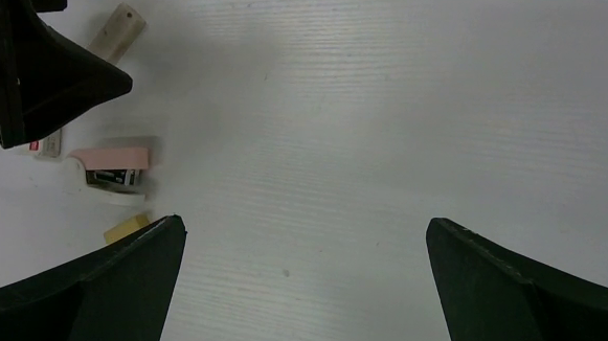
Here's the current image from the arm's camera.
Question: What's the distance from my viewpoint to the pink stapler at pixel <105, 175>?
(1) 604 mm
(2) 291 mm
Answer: (2)

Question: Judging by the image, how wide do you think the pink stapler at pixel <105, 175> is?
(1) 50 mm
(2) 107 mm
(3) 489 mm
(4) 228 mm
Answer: (1)

